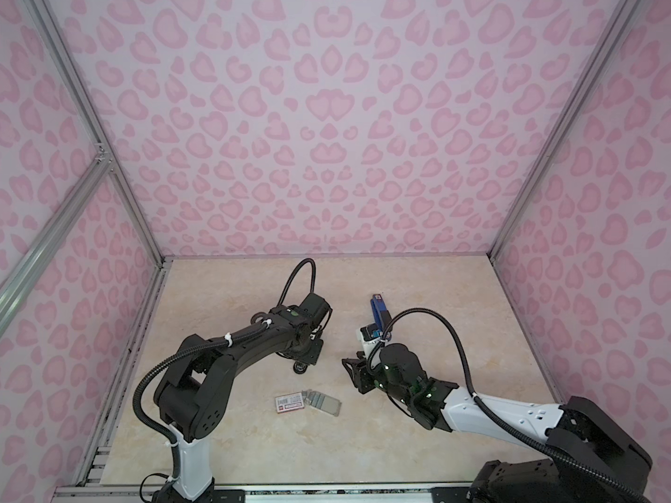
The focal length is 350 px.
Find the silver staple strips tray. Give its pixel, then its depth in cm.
(321, 401), 90.0 cm
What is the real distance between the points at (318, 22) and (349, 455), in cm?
97.3
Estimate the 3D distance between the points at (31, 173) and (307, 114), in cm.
62.7
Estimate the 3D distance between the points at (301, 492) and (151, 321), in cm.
65.1
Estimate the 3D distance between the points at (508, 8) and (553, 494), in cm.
92.9
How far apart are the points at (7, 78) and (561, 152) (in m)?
1.274
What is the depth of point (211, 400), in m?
0.489
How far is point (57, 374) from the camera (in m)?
0.792
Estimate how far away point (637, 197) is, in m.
0.743
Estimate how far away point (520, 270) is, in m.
1.141
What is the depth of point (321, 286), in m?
1.152
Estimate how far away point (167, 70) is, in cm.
81.7
